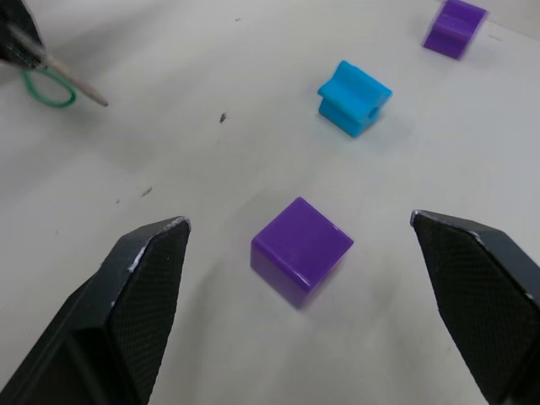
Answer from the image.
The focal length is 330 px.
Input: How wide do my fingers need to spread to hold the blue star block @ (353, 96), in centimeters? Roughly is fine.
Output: A grasp on the blue star block @ (353, 96) requires a jaw opening of about 3 cm.
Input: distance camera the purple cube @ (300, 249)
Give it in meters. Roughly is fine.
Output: The distance between the lens and the purple cube @ (300, 249) is 0.11 m.
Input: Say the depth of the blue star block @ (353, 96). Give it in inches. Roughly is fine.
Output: Measured from the camera, the blue star block @ (353, 96) is 7 in away.
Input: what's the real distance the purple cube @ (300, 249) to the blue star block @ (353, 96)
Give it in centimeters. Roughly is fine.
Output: The distance separating the purple cube @ (300, 249) and the blue star block @ (353, 96) is roughly 10 cm.
